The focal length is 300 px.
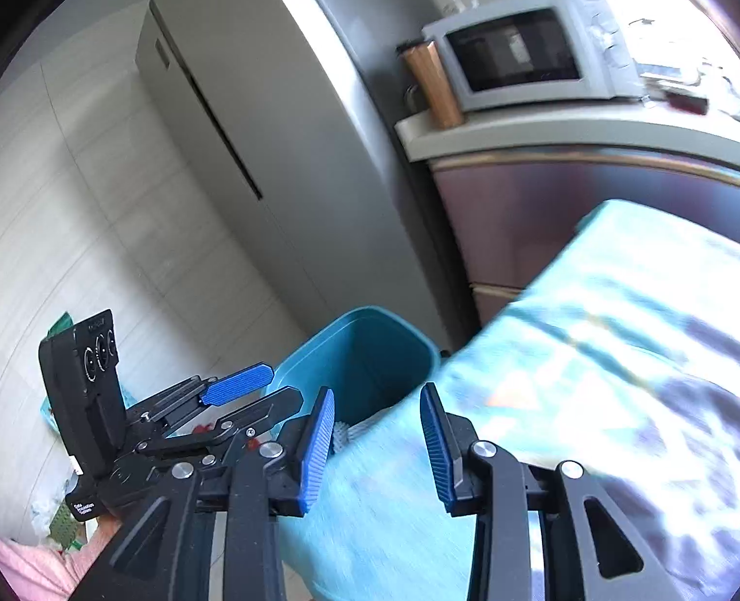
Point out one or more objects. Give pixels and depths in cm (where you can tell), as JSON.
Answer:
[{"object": "microwave", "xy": [520, 53]}, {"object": "teal tablecloth", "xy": [592, 372], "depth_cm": 15.2}, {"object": "counter", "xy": [567, 130], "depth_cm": 34.1}, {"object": "grey fridge", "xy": [255, 144], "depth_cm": 69.7}]

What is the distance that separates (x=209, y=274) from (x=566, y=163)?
125.7 cm

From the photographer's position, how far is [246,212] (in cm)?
99.1

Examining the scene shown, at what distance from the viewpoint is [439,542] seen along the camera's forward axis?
12.1 centimetres

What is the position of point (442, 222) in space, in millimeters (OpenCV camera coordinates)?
(174, -190, 689)

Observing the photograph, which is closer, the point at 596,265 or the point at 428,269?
the point at 596,265

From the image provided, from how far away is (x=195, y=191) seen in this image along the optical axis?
1039mm

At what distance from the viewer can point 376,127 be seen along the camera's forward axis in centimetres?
52.2

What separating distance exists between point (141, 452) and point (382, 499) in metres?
0.147

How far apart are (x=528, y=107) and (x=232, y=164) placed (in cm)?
85.1

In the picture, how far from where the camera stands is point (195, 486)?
5.8 centimetres

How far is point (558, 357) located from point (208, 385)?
259 mm

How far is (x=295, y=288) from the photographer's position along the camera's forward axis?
1.175 metres

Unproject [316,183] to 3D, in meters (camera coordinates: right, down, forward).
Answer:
(-0.128, -0.286, 0.677)

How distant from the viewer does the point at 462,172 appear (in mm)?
534

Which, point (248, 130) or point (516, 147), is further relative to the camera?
point (248, 130)

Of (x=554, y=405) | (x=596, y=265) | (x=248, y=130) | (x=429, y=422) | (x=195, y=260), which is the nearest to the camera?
(x=429, y=422)

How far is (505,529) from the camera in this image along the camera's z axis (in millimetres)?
44
